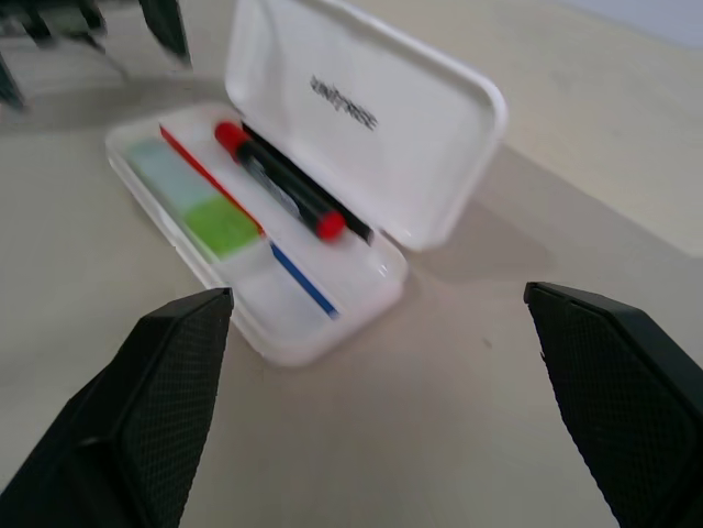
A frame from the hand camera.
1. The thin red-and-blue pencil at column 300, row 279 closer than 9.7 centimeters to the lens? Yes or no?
no
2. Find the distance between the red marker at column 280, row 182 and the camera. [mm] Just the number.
267
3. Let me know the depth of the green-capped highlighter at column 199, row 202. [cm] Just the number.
25.6
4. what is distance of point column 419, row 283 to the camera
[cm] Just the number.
24.9
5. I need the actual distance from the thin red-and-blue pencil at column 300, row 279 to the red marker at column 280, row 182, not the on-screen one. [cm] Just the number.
6.8
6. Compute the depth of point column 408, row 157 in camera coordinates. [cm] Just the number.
23.6
